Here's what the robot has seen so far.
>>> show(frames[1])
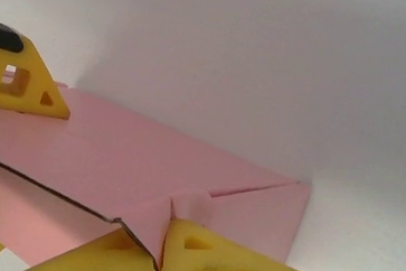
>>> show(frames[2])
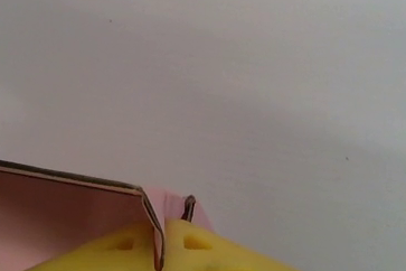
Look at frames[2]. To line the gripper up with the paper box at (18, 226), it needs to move 0.034 metres left.
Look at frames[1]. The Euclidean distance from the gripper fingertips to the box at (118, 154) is 0.036 metres.
